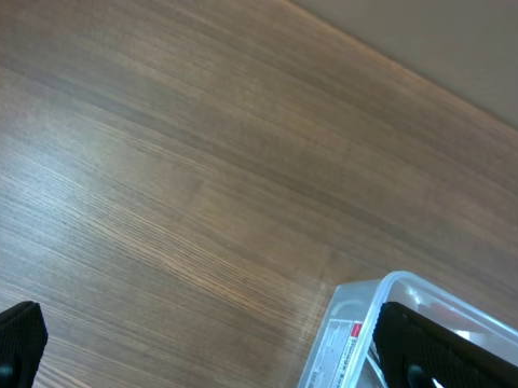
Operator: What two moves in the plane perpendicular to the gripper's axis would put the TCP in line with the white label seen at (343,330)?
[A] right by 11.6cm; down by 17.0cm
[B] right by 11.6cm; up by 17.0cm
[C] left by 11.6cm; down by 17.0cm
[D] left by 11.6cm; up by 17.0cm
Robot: [A] right by 11.6cm; down by 17.0cm
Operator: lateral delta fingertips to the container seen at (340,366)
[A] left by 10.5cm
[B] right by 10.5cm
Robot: [B] right by 10.5cm
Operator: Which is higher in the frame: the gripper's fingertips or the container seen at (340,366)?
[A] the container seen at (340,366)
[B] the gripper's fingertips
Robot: [B] the gripper's fingertips
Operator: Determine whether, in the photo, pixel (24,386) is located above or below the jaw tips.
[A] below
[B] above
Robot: [A] below
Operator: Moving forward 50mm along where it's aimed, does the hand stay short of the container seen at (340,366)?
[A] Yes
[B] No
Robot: [A] Yes
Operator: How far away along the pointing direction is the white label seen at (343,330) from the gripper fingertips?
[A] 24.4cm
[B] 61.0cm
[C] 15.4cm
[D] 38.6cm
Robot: [C] 15.4cm
